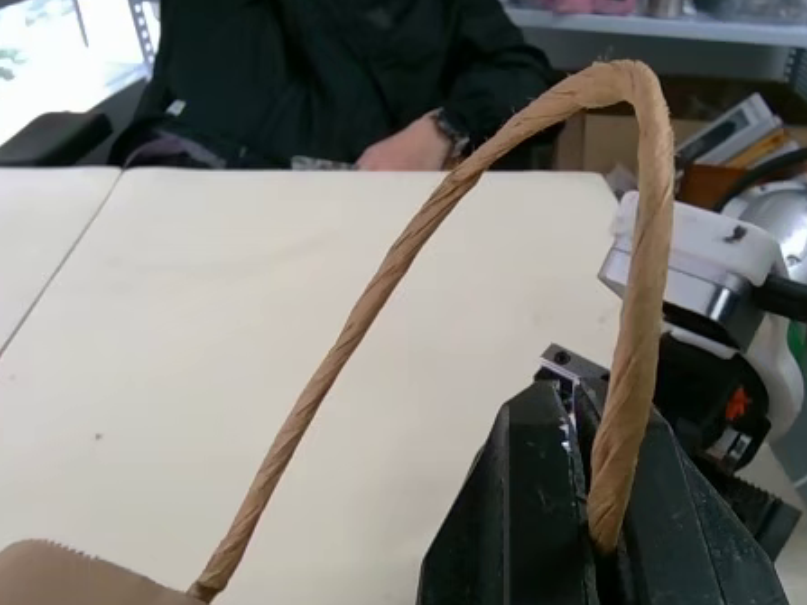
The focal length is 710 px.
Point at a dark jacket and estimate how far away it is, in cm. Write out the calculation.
Position in the image: (287, 65)
Endpoints: (161, 46), (528, 46)
Size in pixels = 528 - 161 = 367 px
Real size ≈ 48.1 cm
Depth = focal length * real size / size in pixels = 710 * 48.1 / 367 = 93.1 cm
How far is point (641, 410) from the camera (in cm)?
6.6
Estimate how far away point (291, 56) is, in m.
0.888
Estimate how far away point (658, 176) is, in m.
0.062
